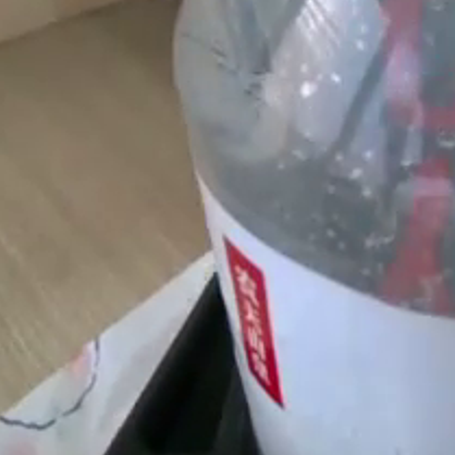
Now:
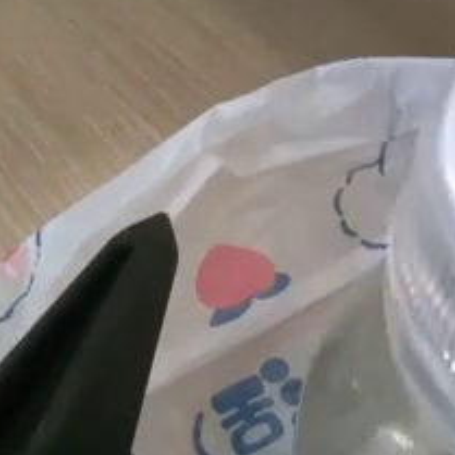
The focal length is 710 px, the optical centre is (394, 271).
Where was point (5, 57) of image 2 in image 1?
[52, 188]
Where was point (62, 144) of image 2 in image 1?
[101, 260]
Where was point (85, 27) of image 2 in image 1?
[115, 161]
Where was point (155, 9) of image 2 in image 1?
[170, 145]
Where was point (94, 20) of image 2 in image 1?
[122, 155]
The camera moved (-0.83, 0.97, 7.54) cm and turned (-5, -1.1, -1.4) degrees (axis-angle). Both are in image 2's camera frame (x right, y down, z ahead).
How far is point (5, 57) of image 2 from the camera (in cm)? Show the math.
Match in image 1: (52, 188)
Lens distortion: too large to triangulate
Estimated depth: about 29.7 cm
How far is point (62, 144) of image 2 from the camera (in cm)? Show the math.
Match in image 1: (101, 260)
Lens distortion: small
Without the rotation = (101, 260) rotated by (5, 1.1, 1.4) degrees = (116, 191)
Disparity in x = 116 - 62 = 54 px
Pixels from centre = 116 - 394 = -278 px
Depth = (focal length * move right - pixels from centre * move ahead) / disparity = (710 * (-0.83) - (-278) * 7.54) / 54 = (-589.3 - (-2096.12)) / 54 = 1506.82 / 54 = 27.9 cm
